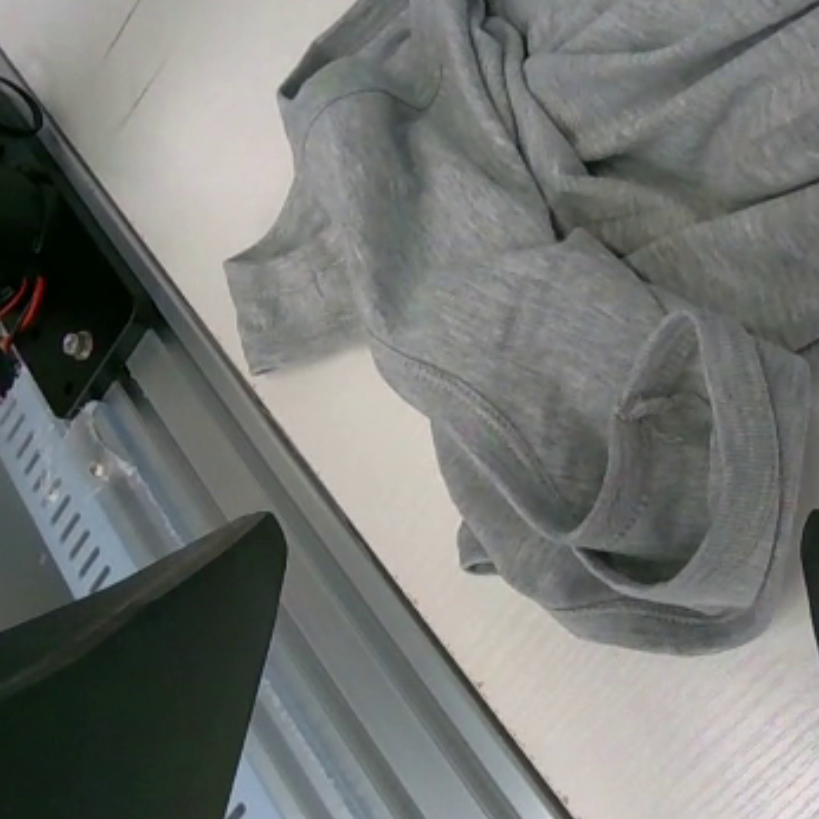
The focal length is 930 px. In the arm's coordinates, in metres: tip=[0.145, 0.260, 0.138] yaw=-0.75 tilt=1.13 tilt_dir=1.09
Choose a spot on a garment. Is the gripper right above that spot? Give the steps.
Garment: pixel (642, 145)
Going straight down, the gripper lands at: (692, 556)
Offset right in the picture: about -0.018 m
Offset up in the picture: about 0.113 m
Picture right, in the arm's axes = (cos(yaw), sin(yaw)) = (cos(-0.75), sin(-0.75)) = (0.732, -0.682)
Picture up, in the arm's axes = (-sin(yaw), cos(yaw)) = (0.682, 0.732)
Move = offset right * picture right + offset up * picture up = -0.018 * (0.732, -0.682) + 0.113 * (0.682, 0.732) = (0.064, 0.095) m
Target = tip + move = (0.145, 0.260) + (0.064, 0.095) = (0.209, 0.355) m
Distance to move = sqrt(0.064^2 + 0.095^2) = 0.115 m
Lined up (within 0.02 m)? 0.115 >= 0.02, so no
